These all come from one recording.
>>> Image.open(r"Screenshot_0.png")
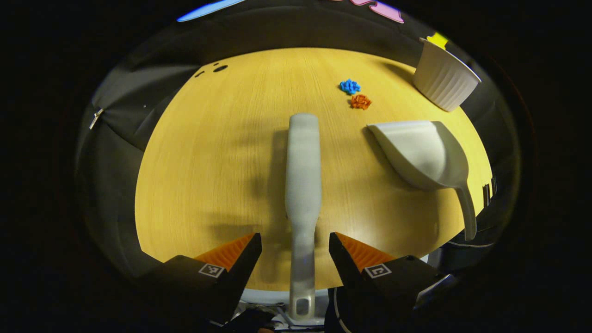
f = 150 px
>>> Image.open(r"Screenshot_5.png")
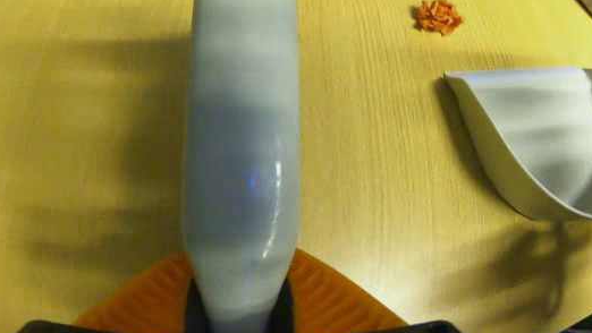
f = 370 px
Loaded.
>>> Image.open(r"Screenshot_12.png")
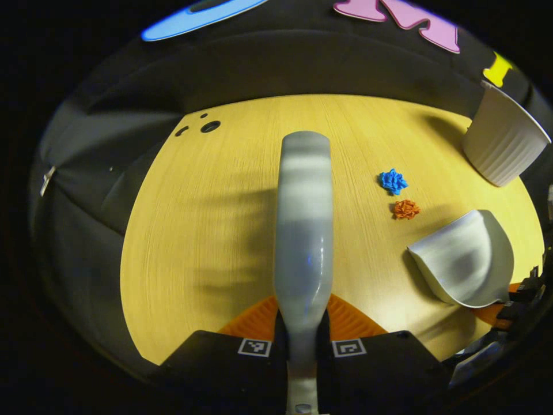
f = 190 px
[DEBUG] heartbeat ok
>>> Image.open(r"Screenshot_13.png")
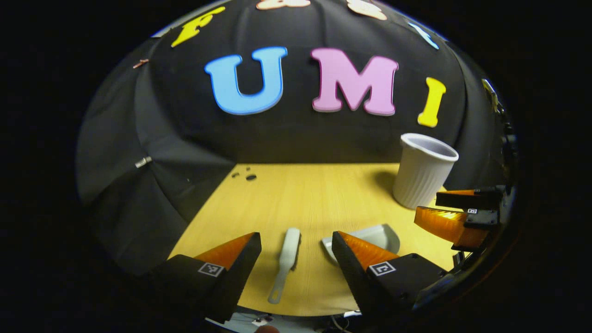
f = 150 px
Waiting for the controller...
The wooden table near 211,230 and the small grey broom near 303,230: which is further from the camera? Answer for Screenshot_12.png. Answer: wooden table
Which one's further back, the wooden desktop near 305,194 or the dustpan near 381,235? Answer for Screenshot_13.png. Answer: wooden desktop
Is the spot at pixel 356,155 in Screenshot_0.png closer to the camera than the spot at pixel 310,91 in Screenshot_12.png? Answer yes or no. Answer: Yes.
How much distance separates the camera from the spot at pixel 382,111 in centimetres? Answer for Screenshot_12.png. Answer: 36.9
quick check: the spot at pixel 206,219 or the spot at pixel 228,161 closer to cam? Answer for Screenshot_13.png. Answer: spot at pixel 206,219
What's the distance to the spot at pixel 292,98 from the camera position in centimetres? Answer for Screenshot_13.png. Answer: 53.3
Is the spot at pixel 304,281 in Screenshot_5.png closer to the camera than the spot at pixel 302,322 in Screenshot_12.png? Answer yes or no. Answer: No.
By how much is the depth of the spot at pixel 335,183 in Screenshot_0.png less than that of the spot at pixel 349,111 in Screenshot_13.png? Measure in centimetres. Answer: 35.3
